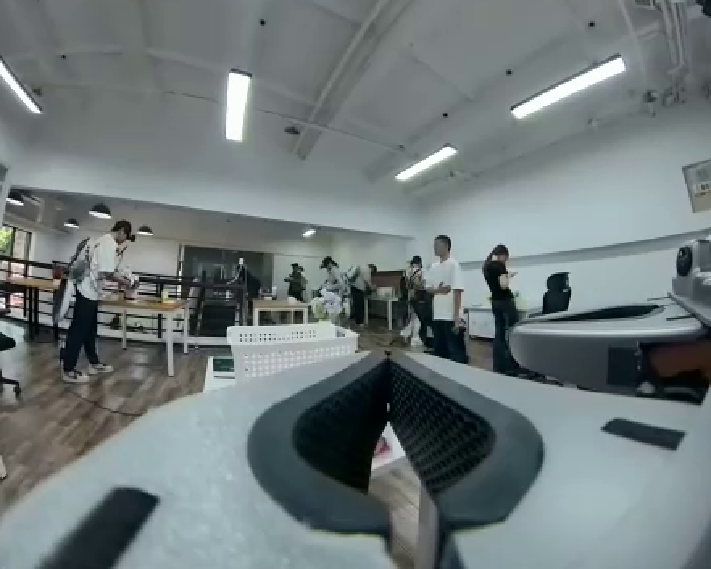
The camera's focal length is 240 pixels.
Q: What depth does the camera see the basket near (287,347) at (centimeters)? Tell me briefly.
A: Measured from the camera, the basket near (287,347) is 61.4 cm away.
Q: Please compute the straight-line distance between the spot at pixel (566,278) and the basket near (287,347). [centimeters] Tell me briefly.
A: As the crow flies, the spot at pixel (566,278) to the basket near (287,347) is 243.6 cm.
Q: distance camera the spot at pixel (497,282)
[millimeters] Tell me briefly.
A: From the lens, the spot at pixel (497,282) is about 2329 mm away.
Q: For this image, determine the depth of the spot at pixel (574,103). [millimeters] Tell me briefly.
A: The distance between the lens and the spot at pixel (574,103) is 1733 mm.
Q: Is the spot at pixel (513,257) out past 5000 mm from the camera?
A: no
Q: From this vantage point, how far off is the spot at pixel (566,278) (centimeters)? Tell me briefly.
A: Along the camera's viewing axis, the spot at pixel (566,278) is 179.7 cm out.
